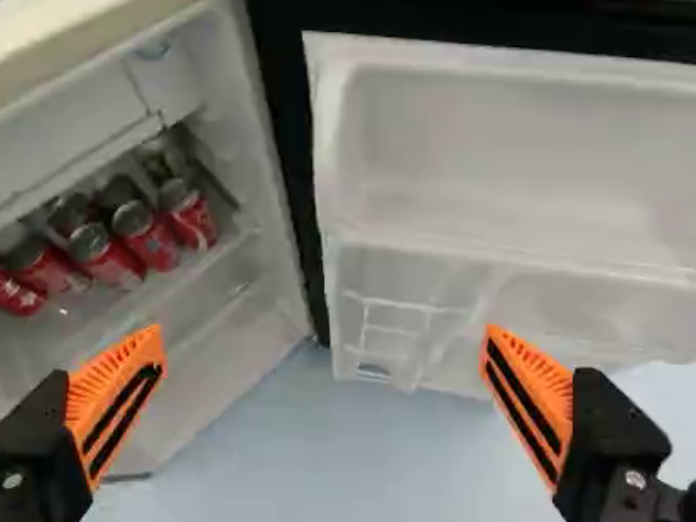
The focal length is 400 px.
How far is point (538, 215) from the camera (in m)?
0.33
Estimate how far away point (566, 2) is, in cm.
20.1
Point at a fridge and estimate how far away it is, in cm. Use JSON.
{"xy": [590, 163], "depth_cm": 28.9}
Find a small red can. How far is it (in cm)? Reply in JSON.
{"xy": [184, 205], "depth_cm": 50.4}
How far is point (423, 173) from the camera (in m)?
0.33
